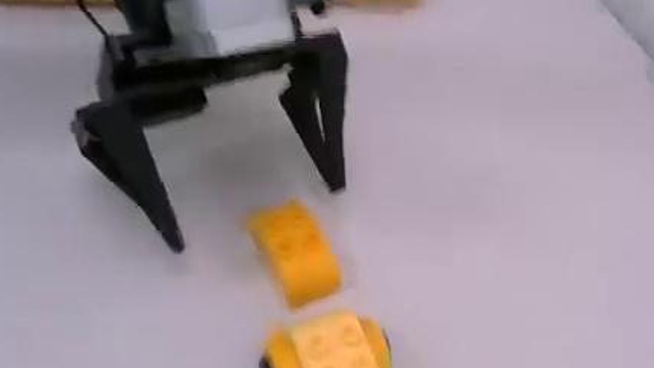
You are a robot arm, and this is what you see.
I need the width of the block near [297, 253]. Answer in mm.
Side to side, the width of the block near [297, 253] is about 37 mm.
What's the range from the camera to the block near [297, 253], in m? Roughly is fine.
In this image, the depth of the block near [297, 253] is roughly 0.32 m.
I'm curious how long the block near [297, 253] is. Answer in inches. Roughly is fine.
The actual length of the block near [297, 253] is close to 2 in.
